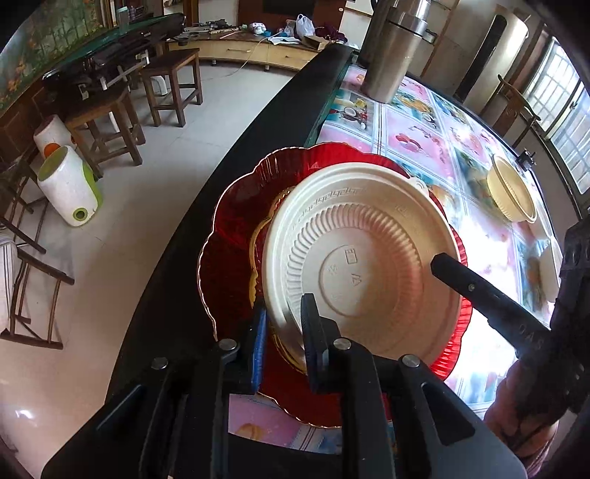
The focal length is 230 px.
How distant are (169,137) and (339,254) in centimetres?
143.6

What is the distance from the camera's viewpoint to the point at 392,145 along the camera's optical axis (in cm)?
25.7

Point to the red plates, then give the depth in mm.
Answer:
(236,236), 133 mm

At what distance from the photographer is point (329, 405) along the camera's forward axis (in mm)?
94

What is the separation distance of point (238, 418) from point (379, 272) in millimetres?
144

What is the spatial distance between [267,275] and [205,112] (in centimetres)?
159.2

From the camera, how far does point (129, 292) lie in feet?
2.62

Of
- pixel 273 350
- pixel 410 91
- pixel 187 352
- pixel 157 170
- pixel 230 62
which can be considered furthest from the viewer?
pixel 230 62

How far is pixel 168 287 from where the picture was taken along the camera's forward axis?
14.9cm

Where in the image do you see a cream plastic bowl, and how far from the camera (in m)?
(369, 265), 0.156 m

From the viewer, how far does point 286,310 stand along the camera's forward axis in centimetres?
10.4

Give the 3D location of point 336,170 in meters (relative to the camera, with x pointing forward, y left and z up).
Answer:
(0.131, -0.033, 0.044)

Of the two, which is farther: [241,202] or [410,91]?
[410,91]

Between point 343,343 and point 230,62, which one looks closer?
point 343,343

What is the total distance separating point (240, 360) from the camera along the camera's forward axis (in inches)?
2.82

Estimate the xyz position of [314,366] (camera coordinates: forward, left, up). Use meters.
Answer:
(0.069, -0.011, -0.043)

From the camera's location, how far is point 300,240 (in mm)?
147

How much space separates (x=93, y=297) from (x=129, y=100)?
40.89 inches

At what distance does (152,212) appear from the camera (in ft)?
3.18
